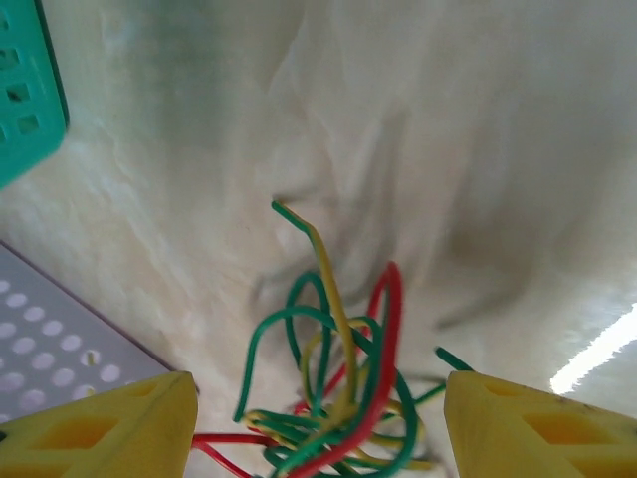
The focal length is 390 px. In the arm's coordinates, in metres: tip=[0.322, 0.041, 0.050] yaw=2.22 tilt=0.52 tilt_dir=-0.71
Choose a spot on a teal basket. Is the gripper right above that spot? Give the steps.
Teal basket: pixel (32, 107)
Where the gripper would land: (345, 354)
Error right in the picture ≈ -0.127 m
Error up in the picture ≈ 0.049 m
Picture right, in the arm's axes = (cos(yaw), sin(yaw)) = (cos(2.22), sin(2.22)) = (-0.605, 0.797)
Picture up, in the arm's axes = (-sin(yaw), cos(yaw)) = (-0.797, -0.605)
Move = error right × picture right + error up × picture up = -0.127 × (-0.605, 0.797) + 0.049 × (-0.797, -0.605) = (0.038, -0.131) m
Target = tip + move = (0.322, 0.041) + (0.038, -0.131) = (0.360, -0.090) m
Length of the move = √(0.038² + (-0.131)²) = 0.136 m
Lined up (within 0.02 m)? 0.136 ≥ 0.02, so no
